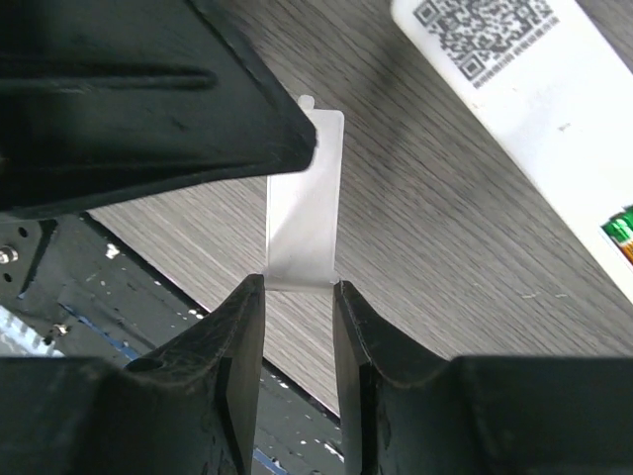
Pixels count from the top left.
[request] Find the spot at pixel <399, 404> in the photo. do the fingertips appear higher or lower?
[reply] In the photo, the fingertips appear higher than the spot at pixel <399, 404>.
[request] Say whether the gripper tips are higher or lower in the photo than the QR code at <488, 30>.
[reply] In the photo, the gripper tips appear lower than the QR code at <488, 30>.
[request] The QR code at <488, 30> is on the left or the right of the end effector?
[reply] For alignment with the QR code at <488, 30>, the direction of travel is right.
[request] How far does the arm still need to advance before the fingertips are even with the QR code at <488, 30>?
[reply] In the pointing direction, the distance still to close between the jaws and the QR code at <488, 30> is 1.4in.
